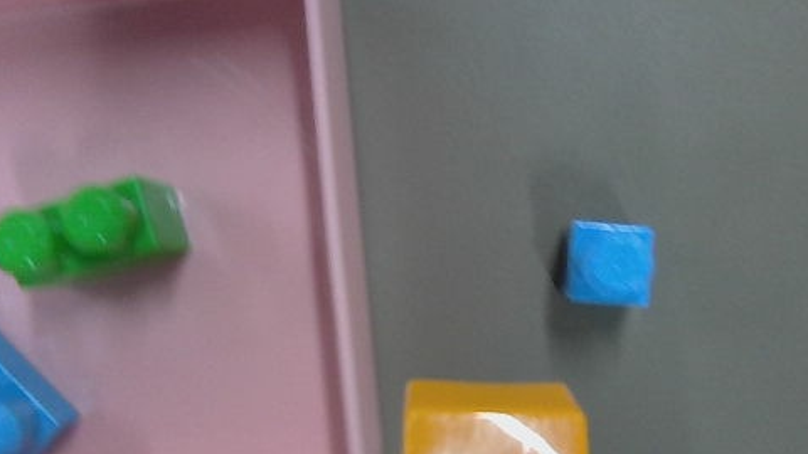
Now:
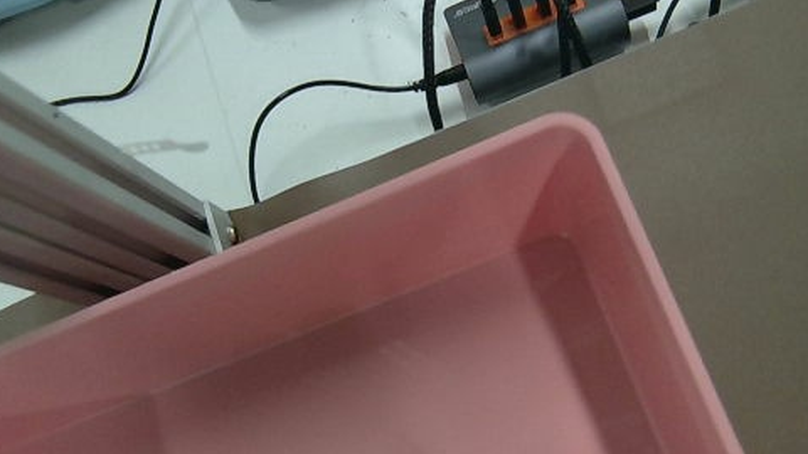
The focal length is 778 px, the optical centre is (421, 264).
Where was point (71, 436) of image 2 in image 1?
out of view
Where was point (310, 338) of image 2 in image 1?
[76, 21]
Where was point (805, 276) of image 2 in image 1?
[521, 84]
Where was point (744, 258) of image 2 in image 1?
[477, 53]
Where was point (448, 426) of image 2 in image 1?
[180, 133]
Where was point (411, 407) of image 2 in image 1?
[152, 108]
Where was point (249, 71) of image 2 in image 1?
out of view
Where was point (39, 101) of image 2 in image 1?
out of view
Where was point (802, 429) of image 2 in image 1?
[470, 211]
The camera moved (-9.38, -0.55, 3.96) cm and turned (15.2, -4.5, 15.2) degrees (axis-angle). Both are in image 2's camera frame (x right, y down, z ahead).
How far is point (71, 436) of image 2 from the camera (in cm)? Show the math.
Match in image 1: out of view, so can't triangulate
Depth ~ 36.1 cm
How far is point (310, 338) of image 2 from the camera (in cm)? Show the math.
Match in image 1: (76, 21)
Lens distortion: small
Without the rotation = (76, 21) rotated by (-15.2, 4.5, -15.2) degrees = (134, 320)
Parallax in x = 134 - 310 = -176 px
Pixels from centre = 134 - 421 = -287 px
Depth = (focal length * move right - pixels from centre * move ahead) / parallax = (778 * (-9.38) - (-287) * 3.96) / (-176) = (-7297.64 - (-1136.52)) / (-176) = -6161.12 / (-176) = 35.0 cm
